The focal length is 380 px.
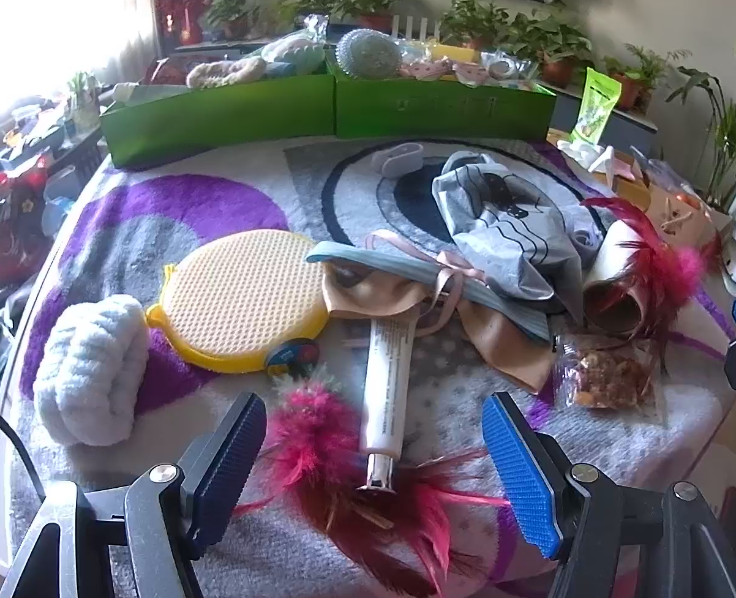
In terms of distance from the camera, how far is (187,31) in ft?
5.605

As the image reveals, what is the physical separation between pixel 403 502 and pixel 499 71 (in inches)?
20.44

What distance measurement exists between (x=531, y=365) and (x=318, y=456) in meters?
0.121

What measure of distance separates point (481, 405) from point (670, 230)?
143.9 centimetres

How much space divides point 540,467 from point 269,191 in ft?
0.948

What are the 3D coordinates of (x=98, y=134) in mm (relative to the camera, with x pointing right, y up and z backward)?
(-757, 459, -786)

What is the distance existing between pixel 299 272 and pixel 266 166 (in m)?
0.175

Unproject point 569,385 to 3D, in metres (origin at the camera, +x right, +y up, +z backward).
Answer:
(0.108, -0.047, -0.179)

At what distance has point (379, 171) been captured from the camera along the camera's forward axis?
32.7cm

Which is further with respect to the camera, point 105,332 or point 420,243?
point 420,243

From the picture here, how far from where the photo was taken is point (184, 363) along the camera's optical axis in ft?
0.605

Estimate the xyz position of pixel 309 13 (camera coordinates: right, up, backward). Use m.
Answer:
(-0.287, 1.355, -1.404)

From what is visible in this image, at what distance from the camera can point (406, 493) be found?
13.8 centimetres

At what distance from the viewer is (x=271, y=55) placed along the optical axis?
0.391 metres

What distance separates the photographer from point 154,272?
0.757 feet

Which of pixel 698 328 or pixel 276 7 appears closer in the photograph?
pixel 698 328

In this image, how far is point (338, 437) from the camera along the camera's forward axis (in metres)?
0.144

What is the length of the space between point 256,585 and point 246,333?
4.69 inches

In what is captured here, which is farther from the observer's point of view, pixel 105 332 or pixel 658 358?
pixel 658 358

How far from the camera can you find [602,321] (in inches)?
8.17

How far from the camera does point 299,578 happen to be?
0.118 m

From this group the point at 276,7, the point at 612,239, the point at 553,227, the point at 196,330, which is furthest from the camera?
the point at 276,7

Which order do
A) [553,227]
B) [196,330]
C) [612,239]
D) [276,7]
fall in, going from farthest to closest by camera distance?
[276,7] > [612,239] > [553,227] > [196,330]
